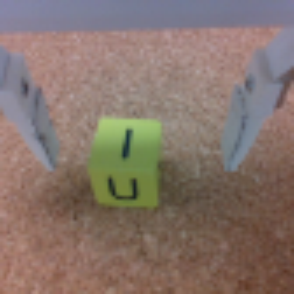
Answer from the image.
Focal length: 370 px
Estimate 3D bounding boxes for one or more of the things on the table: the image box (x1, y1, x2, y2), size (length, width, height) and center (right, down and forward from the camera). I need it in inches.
- yellow-green cube: [88, 119, 161, 206], [1.4, 1.3, 1.4], [-0.4, 0.4, 7.8] in

